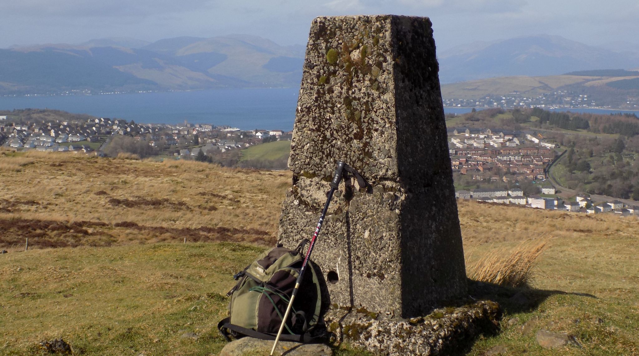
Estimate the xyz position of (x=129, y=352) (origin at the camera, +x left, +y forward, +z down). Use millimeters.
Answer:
(1848, 5105, 1705)

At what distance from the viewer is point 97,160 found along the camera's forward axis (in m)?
34.9

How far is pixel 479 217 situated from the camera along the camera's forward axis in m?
26.8

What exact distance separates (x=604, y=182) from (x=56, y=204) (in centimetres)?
5984

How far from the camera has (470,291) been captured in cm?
605

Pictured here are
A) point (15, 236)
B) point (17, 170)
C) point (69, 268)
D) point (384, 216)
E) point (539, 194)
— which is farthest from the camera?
point (539, 194)

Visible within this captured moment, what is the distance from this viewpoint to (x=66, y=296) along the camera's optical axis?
340 inches

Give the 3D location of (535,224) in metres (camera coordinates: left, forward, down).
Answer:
(-10.30, 25.00, 2.21)

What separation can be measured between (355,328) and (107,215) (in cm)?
1851

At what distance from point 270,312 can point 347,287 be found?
0.83 metres

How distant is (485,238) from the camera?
65.5 ft

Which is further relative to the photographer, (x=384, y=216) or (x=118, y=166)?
(x=118, y=166)

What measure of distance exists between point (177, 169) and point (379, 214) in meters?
30.7

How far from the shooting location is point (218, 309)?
652 centimetres

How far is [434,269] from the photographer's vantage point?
17.6 feet

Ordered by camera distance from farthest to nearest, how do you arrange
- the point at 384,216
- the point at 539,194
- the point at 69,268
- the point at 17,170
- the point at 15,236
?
the point at 539,194 > the point at 17,170 > the point at 15,236 > the point at 69,268 > the point at 384,216

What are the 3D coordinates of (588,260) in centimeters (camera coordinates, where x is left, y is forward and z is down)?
(-713, 1387, 219)

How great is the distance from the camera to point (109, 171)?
31.3 m

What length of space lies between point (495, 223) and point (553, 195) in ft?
98.9

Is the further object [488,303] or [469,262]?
[469,262]

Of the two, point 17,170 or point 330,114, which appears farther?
point 17,170

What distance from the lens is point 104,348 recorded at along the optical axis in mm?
5242

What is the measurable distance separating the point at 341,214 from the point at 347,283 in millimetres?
691
